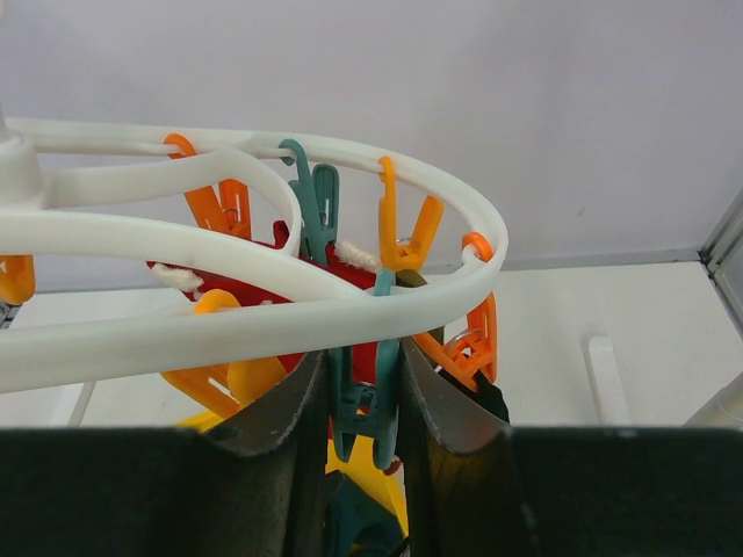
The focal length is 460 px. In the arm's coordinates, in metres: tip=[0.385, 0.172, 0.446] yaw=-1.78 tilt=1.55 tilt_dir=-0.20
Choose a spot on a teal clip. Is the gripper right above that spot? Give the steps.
Teal clip: pixel (369, 400)
Spot straight below the gripper: (363, 342)
Offset right in the picture: about 0.001 m
Offset up in the picture: about -0.020 m
Picture right, in the arm's axes = (cos(yaw), sin(yaw)) = (cos(-1.78), sin(-1.78)) = (-0.208, -0.978)
Picture up, in the arm's axes = (-sin(yaw), cos(yaw)) = (0.978, -0.208)
Move = offset right * picture right + offset up * picture up = 0.001 * (-0.208, -0.978) + (-0.020) * (0.978, -0.208) = (-0.020, 0.003) m
Goal = tip + move = (0.385, 0.172) + (-0.020, 0.003) = (0.365, 0.175) m
Length of the move = sqrt((-0.020)^2 + 0.003^2) = 0.02022 m
Lined up (within 0.02 m)? 0.02022 >= 0.02, so no
